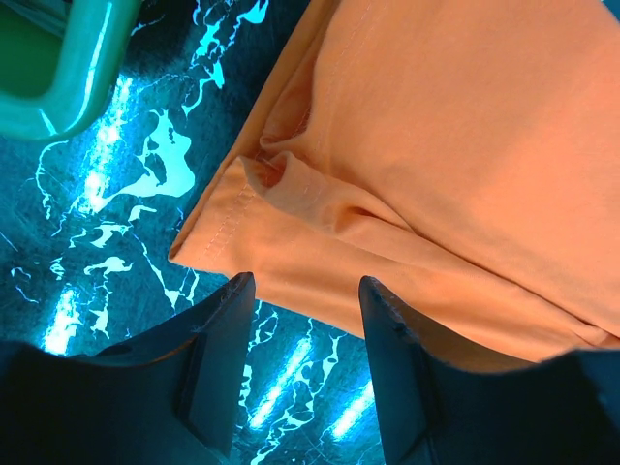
Could you estimate how much farther the spot at 363,426 is from the camera than the spot at 171,120?
A) 23.4 centimeters
B) 37.0 centimeters
C) 58.5 centimeters
D) 14.8 centimeters
D
Could you estimate how much farther the spot at 459,199 is from the camera than the spot at 172,21?
A) 5.9 centimeters
B) 11.5 centimeters
A
Could you estimate how much farther the spot at 335,202 is from the camera than the spot at 195,449?
A) 15.7 centimeters
B) 8.1 centimeters
B
How much distance separates the camera from the spot at 235,180?
A) 10.1 centimeters
B) 6.1 centimeters
C) 28.1 centimeters
D) 16.9 centimeters
D
